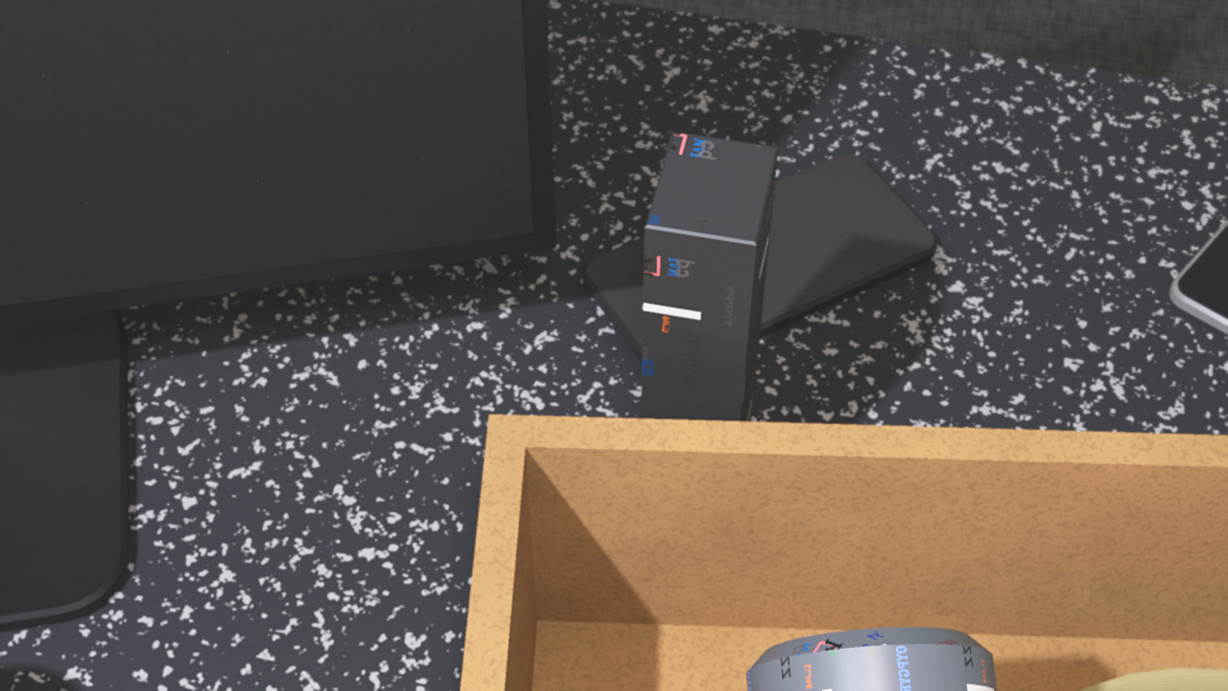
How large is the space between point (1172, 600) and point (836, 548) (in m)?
0.14

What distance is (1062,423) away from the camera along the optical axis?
74.9cm

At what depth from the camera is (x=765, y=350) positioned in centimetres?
77.6

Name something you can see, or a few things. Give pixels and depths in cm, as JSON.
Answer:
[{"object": "box", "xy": [705, 278], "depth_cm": 57.6}]

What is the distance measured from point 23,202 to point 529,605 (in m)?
0.23

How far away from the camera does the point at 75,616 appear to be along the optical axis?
684 mm

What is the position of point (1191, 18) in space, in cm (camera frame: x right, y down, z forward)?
(63.2, -35.8, 187.2)

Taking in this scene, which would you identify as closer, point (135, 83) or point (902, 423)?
point (135, 83)

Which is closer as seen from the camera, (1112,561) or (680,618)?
(1112,561)

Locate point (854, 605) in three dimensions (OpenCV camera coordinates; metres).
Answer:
(0.094, 0.101, 0.665)

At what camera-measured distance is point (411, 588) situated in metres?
0.70

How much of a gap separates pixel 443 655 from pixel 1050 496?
0.797 feet

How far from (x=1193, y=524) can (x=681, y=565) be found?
187 millimetres

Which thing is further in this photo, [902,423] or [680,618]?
[902,423]

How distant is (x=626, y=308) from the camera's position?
78.1cm

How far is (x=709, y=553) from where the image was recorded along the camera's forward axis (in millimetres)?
641

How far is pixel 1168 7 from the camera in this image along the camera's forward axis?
188.5 cm

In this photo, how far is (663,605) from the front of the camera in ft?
2.20
